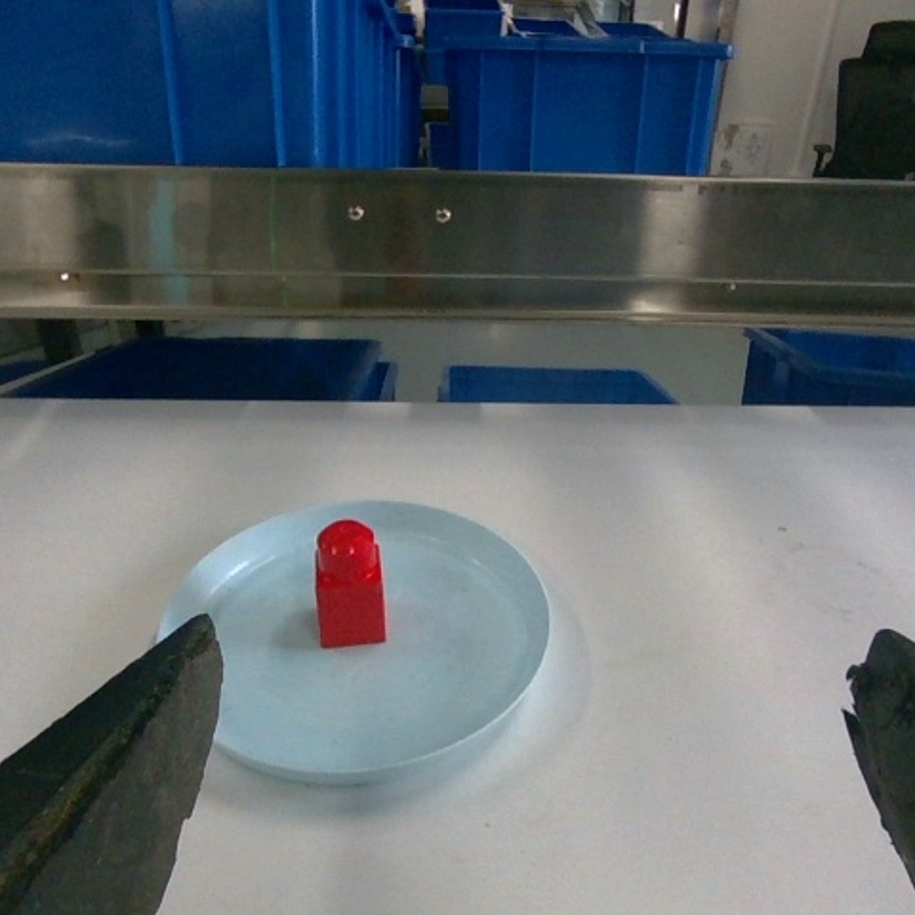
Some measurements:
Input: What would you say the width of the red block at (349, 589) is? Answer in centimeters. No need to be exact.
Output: 3 cm
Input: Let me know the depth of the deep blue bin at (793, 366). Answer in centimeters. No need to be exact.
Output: 88 cm
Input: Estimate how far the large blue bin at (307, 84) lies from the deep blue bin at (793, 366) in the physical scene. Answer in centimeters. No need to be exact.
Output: 64 cm
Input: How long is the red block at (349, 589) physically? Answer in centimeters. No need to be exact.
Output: 6 cm
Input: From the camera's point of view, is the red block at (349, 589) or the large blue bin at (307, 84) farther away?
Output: The large blue bin
